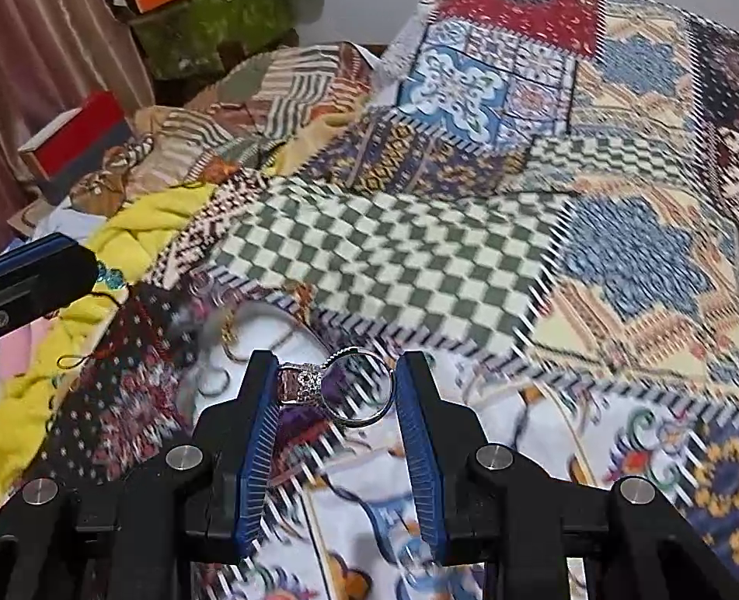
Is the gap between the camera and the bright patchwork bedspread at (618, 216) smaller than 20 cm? no
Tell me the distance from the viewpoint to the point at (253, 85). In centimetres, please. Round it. approximately 103 cm
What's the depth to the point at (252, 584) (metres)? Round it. approximately 0.22 m
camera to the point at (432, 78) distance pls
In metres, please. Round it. approximately 0.53 m
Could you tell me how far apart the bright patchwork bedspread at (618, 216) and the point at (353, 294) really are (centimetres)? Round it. approximately 22 cm
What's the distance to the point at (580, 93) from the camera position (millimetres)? approximately 521 mm
